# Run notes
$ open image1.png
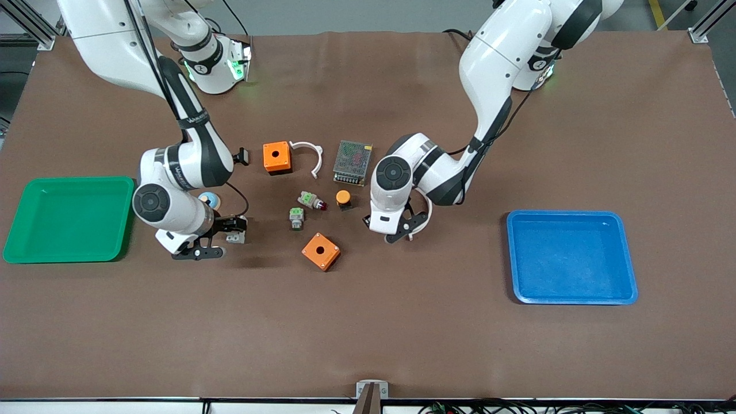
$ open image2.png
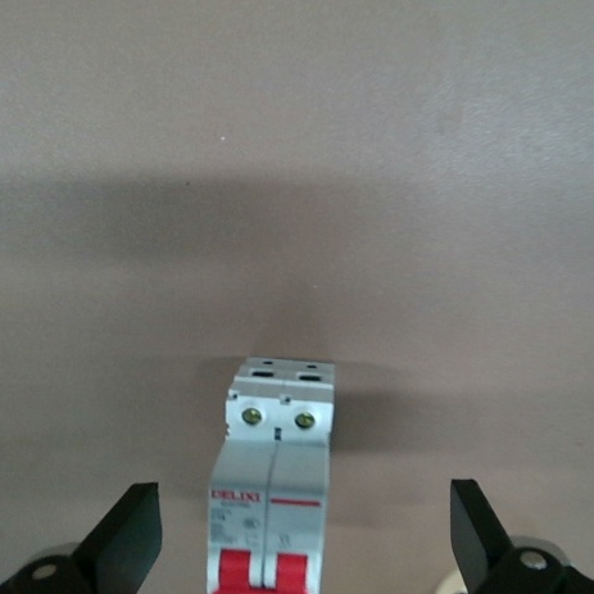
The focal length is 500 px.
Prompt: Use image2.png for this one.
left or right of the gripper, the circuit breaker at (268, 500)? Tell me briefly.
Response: Left, as far as I can tell.

